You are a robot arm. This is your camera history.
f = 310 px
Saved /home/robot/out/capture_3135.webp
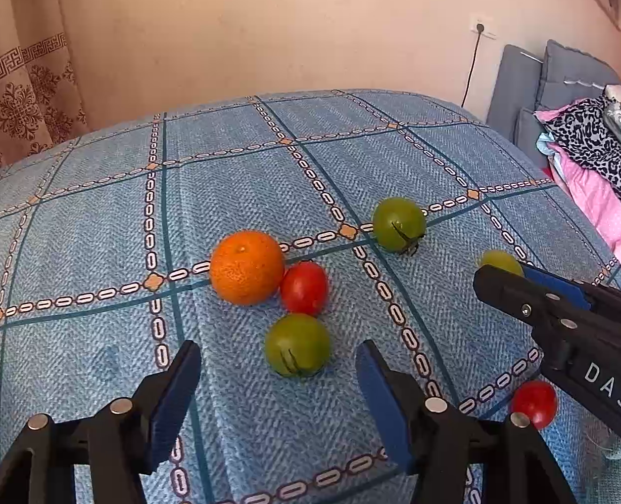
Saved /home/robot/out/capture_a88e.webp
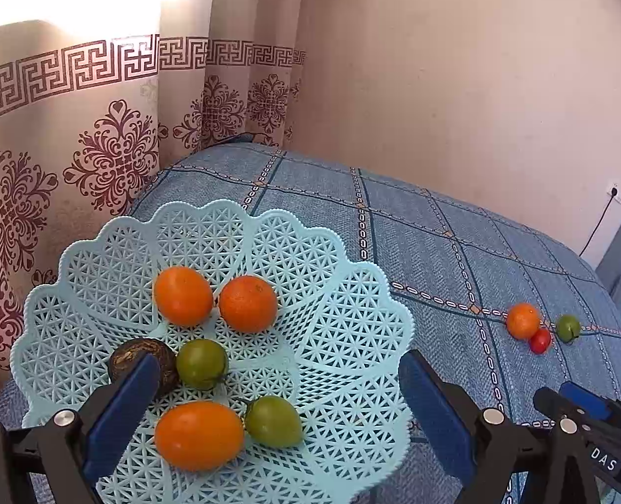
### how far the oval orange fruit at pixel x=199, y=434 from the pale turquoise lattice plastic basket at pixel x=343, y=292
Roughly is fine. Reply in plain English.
From the oval orange fruit at pixel x=199, y=434 to the pale turquoise lattice plastic basket at pixel x=343, y=292 it is 13 centimeters.

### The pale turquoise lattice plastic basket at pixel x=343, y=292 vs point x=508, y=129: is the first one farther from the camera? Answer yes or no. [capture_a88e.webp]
No

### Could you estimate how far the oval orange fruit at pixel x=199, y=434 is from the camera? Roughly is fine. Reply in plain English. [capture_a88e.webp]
In camera coordinates, the oval orange fruit at pixel x=199, y=434 has a depth of 11 centimeters.

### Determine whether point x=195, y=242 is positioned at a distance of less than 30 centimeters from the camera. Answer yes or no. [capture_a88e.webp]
Yes

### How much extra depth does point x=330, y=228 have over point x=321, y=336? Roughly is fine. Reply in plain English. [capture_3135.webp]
The offset in depth of point x=330, y=228 relative to point x=321, y=336 is 7 centimeters.

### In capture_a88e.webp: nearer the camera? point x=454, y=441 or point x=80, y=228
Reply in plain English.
Comparing how far point x=454, y=441 and point x=80, y=228 are from the camera, the nearer is point x=454, y=441.

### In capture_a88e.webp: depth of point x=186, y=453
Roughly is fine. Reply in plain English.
The depth of point x=186, y=453 is 10 centimeters.

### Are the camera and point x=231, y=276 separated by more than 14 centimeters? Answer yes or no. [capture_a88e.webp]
Yes

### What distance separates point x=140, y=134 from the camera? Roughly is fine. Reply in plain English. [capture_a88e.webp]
Point x=140, y=134 has a depth from the camera of 28 centimeters.

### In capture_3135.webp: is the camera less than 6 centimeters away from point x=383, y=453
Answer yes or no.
No

